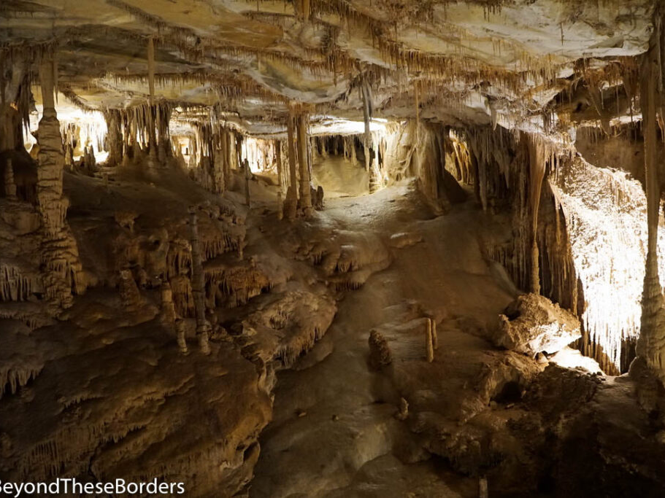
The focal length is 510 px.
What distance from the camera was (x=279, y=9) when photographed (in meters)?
7.42

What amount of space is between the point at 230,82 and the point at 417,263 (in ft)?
23.1

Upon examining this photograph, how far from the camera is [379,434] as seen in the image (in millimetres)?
9364

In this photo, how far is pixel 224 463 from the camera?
7.67 m

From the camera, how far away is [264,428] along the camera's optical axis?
922cm

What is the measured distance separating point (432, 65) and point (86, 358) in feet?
26.3

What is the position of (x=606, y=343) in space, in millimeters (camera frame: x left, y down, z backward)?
(-6519, 2260, -12003)

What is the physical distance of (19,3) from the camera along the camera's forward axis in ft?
24.6

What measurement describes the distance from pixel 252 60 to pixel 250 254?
15.0 ft

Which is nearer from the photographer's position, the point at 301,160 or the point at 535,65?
the point at 535,65

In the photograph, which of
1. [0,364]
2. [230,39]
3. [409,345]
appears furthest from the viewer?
[409,345]

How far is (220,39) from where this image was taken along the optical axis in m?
8.97

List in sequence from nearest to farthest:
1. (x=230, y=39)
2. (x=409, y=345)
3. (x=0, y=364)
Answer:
(x=0, y=364), (x=230, y=39), (x=409, y=345)

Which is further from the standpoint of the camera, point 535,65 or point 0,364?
point 535,65

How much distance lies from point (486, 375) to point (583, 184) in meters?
5.79

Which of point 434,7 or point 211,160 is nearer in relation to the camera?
point 434,7

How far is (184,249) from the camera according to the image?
11163 mm

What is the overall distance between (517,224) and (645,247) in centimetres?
423

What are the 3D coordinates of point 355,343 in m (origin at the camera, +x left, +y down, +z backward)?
(-0.52, 2.17, -11.74)

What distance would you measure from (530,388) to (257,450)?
5.35 m

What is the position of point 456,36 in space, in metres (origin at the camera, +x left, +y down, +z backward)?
(-2.03, -3.49, -8.32)

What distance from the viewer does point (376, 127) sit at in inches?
768

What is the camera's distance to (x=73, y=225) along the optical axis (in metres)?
10.2
